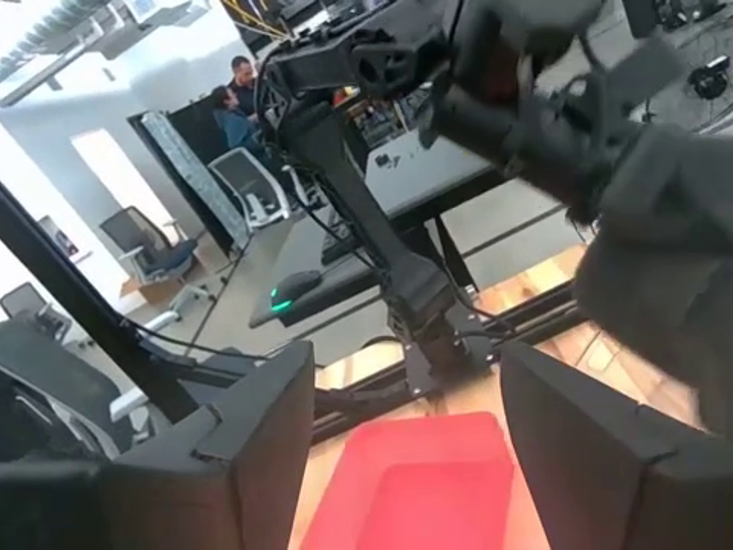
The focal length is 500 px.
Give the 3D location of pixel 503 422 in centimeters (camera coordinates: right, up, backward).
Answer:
(15.8, -17.1, -57.3)

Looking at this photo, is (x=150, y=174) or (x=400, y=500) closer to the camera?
(x=400, y=500)

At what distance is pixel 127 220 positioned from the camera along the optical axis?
463.5 cm

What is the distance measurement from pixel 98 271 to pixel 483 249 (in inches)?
156.59

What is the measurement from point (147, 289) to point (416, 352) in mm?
4579

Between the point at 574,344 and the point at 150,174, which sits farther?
the point at 150,174

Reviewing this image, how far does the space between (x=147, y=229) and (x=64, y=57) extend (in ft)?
6.05

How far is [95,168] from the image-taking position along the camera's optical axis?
193.54 inches

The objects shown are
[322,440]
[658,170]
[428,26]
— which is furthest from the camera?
[322,440]

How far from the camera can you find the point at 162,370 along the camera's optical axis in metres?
0.67

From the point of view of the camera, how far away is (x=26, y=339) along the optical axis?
1.71 metres

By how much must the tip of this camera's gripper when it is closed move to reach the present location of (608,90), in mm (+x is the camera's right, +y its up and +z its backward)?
(138, 132, -193)

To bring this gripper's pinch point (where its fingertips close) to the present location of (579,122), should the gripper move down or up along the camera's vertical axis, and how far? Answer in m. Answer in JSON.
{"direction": "up", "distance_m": 0.113}

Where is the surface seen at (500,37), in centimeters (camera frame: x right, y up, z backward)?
(7.2, 12.8, -26.6)

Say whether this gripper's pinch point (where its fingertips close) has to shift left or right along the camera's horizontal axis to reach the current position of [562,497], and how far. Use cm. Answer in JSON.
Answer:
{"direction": "right", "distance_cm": 2.2}

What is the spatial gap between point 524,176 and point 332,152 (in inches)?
11.67

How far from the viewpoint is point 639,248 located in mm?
304

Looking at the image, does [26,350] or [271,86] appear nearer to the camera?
[271,86]

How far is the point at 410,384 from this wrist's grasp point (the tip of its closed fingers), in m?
0.59

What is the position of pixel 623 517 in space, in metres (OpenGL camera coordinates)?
(0.034, -0.032, -0.065)

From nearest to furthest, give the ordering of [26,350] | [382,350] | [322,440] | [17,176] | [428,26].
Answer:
[428,26] → [322,440] → [382,350] → [26,350] → [17,176]

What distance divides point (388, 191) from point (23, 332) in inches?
58.48

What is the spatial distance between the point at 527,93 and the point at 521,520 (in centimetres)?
38.6

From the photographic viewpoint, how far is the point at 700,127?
2.48 meters

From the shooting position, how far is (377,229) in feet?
1.99

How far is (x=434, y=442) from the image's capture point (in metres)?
0.56

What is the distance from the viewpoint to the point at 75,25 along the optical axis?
453.9 centimetres
